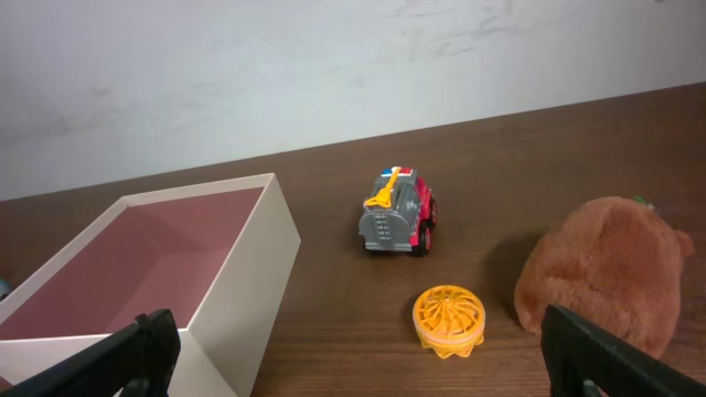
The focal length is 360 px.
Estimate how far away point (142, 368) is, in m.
0.080
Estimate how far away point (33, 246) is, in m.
0.570
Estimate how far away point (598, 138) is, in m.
0.462
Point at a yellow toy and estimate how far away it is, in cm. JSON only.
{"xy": [449, 312], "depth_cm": 26.2}
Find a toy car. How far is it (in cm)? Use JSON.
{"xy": [398, 220], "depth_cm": 31.3}
